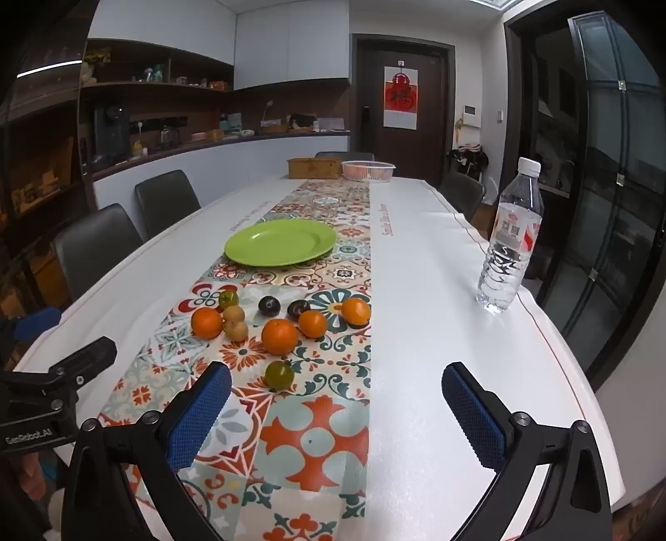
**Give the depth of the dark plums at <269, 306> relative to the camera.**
about 31.2 centimeters

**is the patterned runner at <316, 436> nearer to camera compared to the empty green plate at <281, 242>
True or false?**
true

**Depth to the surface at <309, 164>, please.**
about 112.7 centimeters

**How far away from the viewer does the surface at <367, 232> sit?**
about 56.5 centimeters

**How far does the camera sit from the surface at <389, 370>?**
about 25.3 centimeters

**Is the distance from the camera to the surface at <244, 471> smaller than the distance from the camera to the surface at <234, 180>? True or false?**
true

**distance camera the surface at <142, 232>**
about 95.4 centimeters

